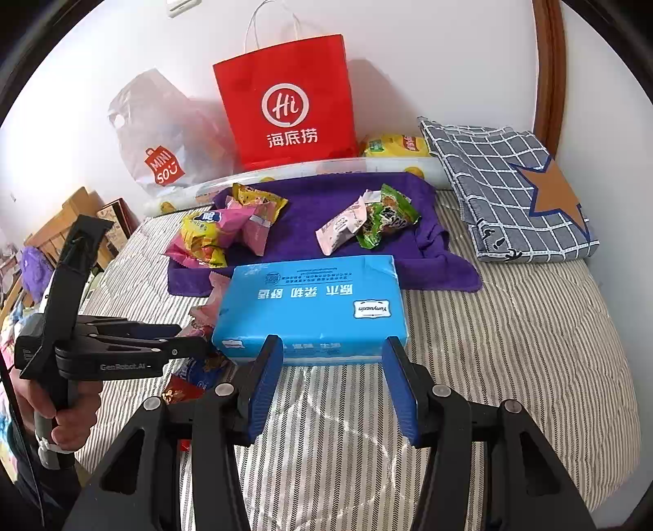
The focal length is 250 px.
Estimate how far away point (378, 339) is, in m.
0.17
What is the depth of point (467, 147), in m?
0.37
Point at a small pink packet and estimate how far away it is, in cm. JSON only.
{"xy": [341, 229], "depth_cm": 29.7}
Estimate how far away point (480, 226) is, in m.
0.27
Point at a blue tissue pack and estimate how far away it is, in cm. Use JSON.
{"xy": [332, 310], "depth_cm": 18.9}
